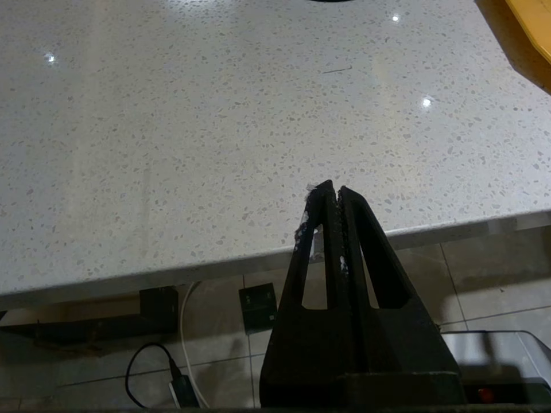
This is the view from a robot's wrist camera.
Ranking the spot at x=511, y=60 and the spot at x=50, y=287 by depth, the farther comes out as the spot at x=511, y=60.
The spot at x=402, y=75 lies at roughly 30.4 cm from the camera.
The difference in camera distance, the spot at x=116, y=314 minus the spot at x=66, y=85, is 58.0 cm.
